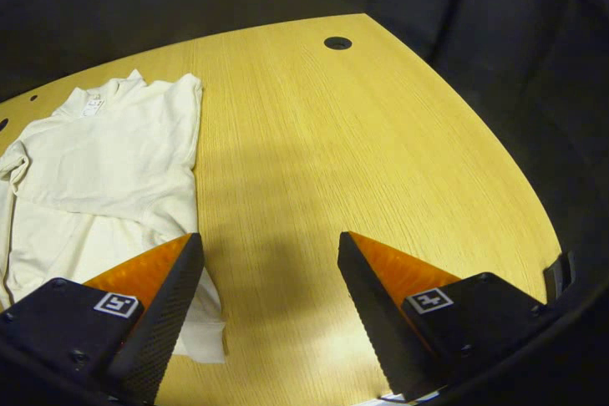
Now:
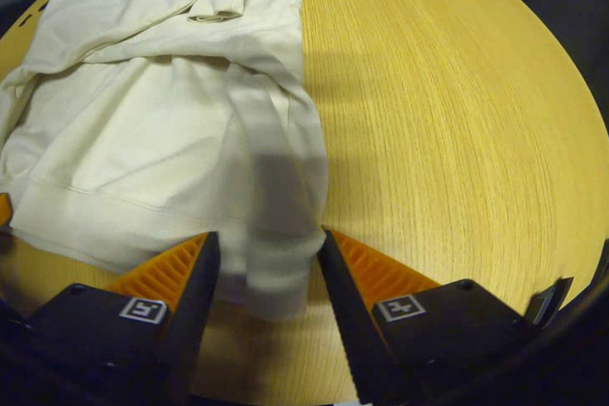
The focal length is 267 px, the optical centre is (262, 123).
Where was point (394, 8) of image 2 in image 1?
[278, 131]
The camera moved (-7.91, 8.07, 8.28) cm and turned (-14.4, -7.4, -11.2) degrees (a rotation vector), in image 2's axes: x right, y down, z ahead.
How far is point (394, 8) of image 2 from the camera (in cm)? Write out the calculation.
Same point in image 1: (278, 131)
Lens distortion: too large to triangulate
Depth by eye ≈ 25.0 cm
